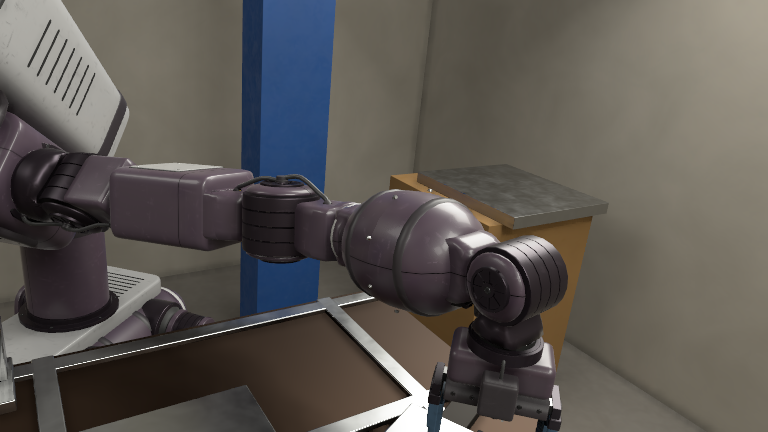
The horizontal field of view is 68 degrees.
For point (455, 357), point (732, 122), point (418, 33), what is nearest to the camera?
point (455, 357)

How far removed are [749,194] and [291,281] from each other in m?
1.572

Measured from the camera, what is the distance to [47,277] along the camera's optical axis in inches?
45.63

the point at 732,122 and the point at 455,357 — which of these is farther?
the point at 732,122

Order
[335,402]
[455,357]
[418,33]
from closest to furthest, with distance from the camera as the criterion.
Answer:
[455,357], [335,402], [418,33]

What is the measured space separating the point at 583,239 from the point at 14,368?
1781mm

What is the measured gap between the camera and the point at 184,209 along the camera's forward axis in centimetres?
76.3

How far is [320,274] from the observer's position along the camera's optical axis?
9.479ft

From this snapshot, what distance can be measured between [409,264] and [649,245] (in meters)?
1.854

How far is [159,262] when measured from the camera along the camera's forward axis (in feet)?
8.784

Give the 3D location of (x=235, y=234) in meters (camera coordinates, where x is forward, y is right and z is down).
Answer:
(0.751, -0.195, 0.024)

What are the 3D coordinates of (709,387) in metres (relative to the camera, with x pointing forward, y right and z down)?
(1.989, 1.132, 0.596)

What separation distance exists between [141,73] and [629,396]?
7.613 feet

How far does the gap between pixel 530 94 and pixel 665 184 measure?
0.731 m

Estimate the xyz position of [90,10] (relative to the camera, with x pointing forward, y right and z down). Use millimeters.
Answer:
(2190, -1124, -787)

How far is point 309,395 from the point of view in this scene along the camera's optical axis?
685mm

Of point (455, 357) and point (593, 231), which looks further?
point (593, 231)

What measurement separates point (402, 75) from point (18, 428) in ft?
8.830

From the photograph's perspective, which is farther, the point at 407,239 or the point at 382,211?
the point at 382,211

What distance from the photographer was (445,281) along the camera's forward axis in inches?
21.07

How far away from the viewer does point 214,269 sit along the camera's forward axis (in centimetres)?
283.1

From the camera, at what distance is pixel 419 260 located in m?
0.531

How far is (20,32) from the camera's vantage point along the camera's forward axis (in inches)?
32.83
